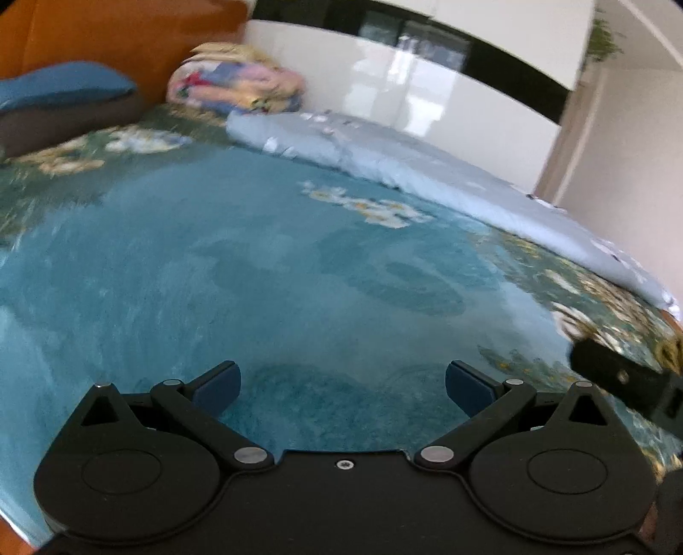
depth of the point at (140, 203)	28.1 cm
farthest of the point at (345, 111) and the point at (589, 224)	The point at (589, 224)
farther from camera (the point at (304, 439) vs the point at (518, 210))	The point at (518, 210)
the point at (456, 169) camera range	94.0 cm
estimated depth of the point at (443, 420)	16.9 cm
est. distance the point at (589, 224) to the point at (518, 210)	253.0 cm
